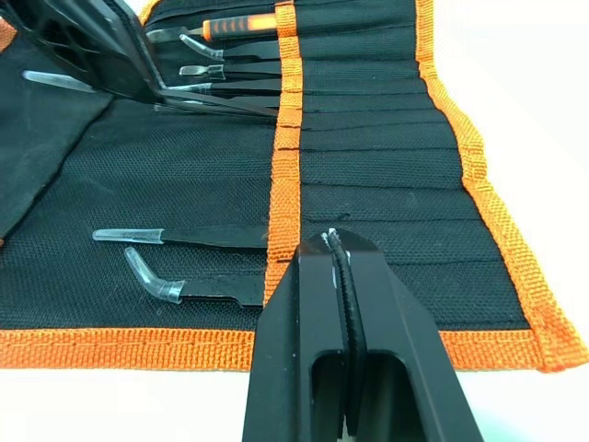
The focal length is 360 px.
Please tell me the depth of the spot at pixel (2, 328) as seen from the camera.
Looking through the camera, the spot at pixel (2, 328) is about 3.9 in away.
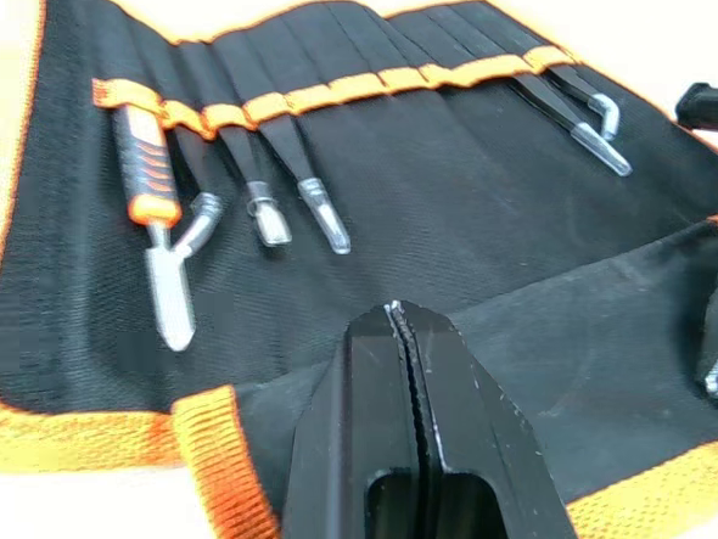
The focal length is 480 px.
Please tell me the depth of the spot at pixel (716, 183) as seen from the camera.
Looking through the camera, the spot at pixel (716, 183) is about 5.6 in away.
